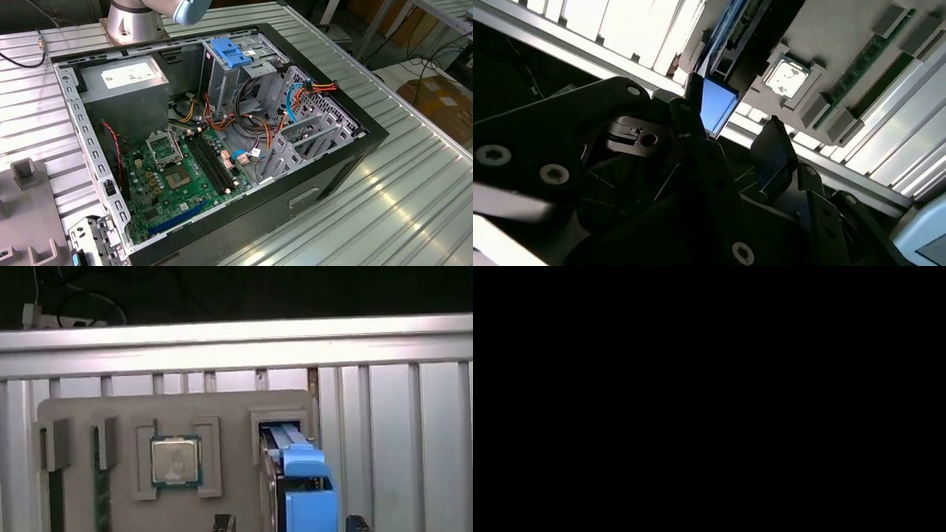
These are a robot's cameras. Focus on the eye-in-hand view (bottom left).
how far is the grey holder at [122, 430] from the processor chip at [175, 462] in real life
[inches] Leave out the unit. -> 1.8
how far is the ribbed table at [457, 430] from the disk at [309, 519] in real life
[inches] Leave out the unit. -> 8.3
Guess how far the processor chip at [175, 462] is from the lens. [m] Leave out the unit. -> 0.298
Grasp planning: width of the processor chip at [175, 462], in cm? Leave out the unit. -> 3.5
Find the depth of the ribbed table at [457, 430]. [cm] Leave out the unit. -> 32.5
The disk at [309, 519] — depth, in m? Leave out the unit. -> 0.161
